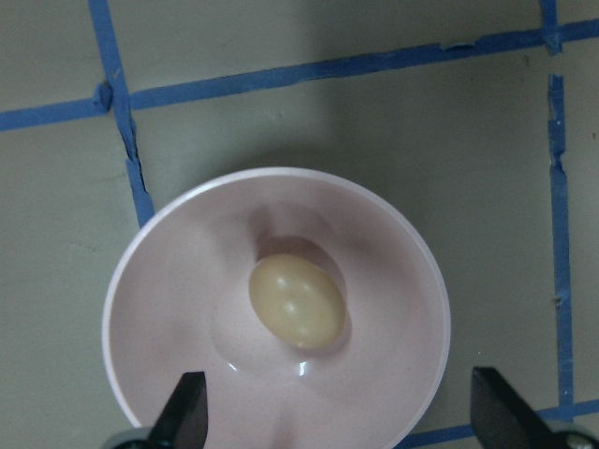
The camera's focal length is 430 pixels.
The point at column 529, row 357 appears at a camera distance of 0.275 meters.
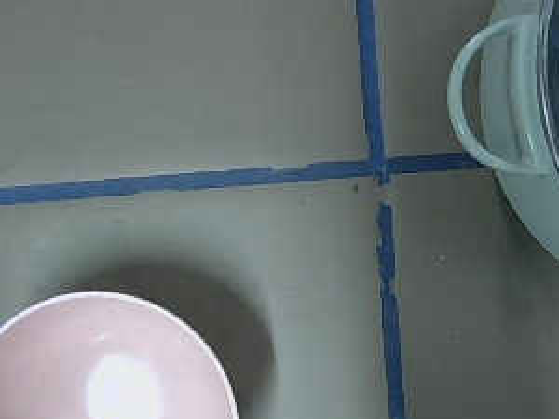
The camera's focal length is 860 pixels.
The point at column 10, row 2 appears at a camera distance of 0.515 meters.
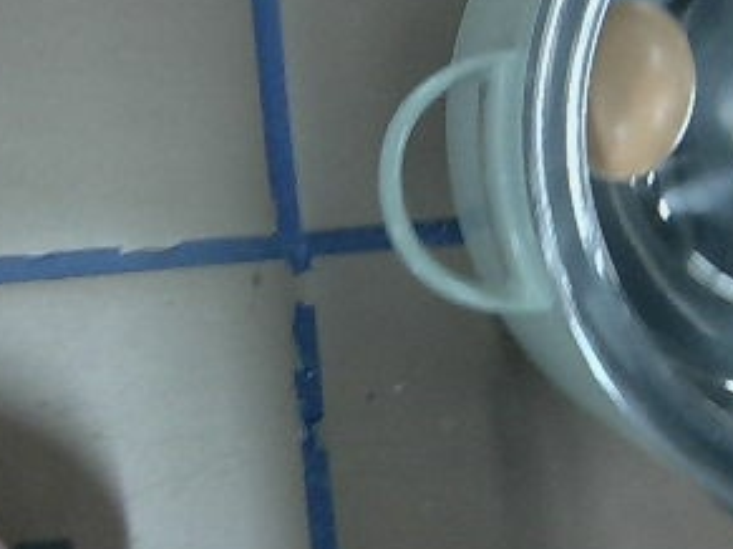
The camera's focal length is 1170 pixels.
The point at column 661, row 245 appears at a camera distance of 0.401 meters.
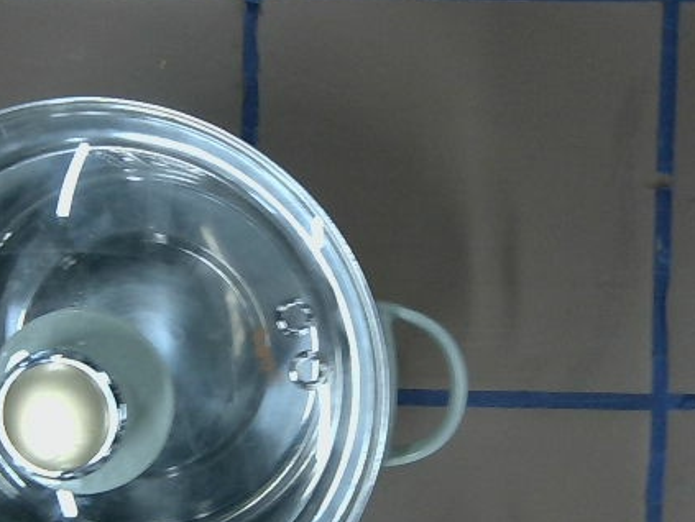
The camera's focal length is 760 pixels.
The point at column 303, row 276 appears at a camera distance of 0.339 meters.
